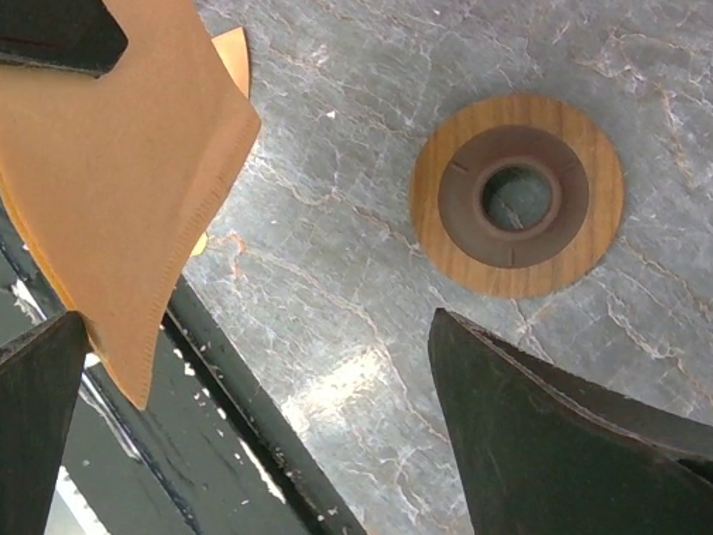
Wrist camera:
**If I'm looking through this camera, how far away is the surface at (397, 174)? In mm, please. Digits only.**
329

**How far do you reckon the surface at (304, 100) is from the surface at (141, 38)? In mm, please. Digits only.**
180

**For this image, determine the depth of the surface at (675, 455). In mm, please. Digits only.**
70

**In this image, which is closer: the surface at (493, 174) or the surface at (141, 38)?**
surface at (141, 38)

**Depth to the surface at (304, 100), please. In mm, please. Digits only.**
329

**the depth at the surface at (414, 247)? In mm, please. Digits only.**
333

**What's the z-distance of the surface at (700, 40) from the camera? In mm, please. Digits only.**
308

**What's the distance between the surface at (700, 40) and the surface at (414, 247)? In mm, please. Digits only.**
163

